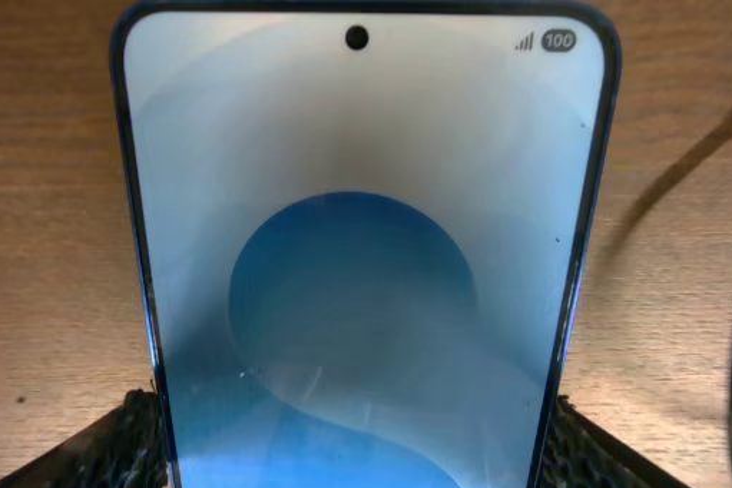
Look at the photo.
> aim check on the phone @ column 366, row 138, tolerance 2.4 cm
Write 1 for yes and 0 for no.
0
